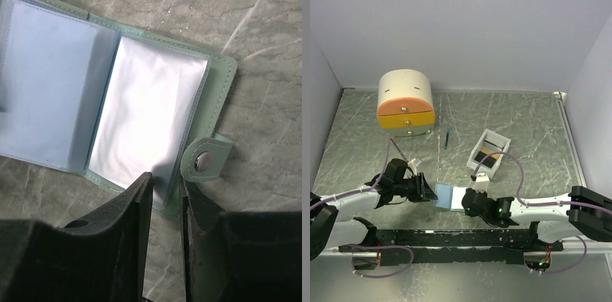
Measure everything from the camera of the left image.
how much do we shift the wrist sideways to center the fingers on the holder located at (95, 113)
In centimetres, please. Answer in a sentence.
With respect to the gripper tips, the lateral displacement of the holder located at (95, 113) is 4.8 centimetres to the left.

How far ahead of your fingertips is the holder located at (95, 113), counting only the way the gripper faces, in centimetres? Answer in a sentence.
The fingertips would come level with the holder located at (95, 113) after a forward move of 3.6 centimetres.

